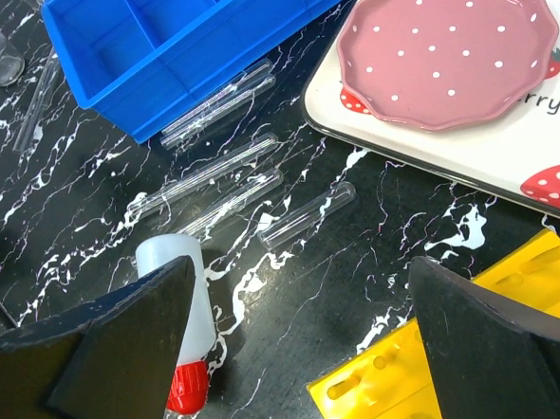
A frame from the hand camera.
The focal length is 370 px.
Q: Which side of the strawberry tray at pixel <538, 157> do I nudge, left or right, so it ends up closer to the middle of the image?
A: right
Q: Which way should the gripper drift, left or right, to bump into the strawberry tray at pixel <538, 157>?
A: right
